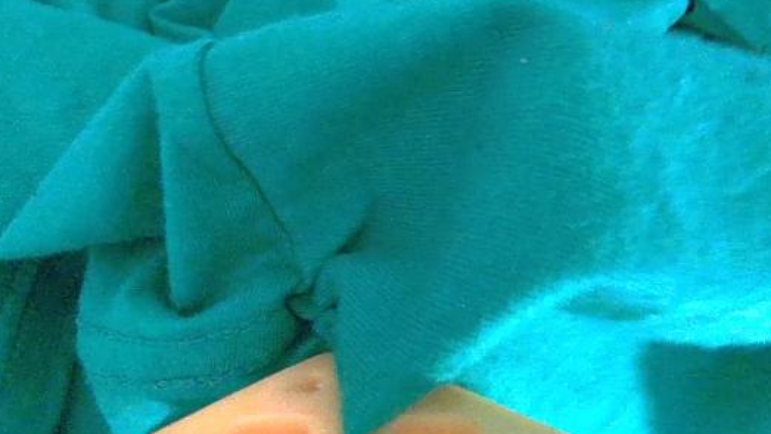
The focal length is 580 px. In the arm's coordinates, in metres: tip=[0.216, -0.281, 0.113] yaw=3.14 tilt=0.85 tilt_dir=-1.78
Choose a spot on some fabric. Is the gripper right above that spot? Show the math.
Fabric: pixel (473, 107)
Spot straight below the gripper: (351, 388)
Gap right in the image ~ 0.005 m
Gap up in the image ~ 0.030 m
Image right, in the arm's axes = (cos(yaw), sin(yaw)) = (cos(3.14), sin(3.14)) = (-1.000, 0.002)
Image up, in the arm's axes = (-sin(yaw), cos(yaw)) = (-0.002, -1.000)
Move = gap right * image right + gap up * image up = 0.005 * (-1.000, 0.002) + 0.030 * (-0.002, -1.000) = (-0.005, -0.030) m
New position = tip + move = (0.216, -0.281) + (-0.005, -0.030) = (0.211, -0.311) m
Length of the move = sqrt((-0.005)**2 + (-0.030)**2) = 0.030 m
Lined up (within 0.02 m)? 0.030 >= 0.02, so no
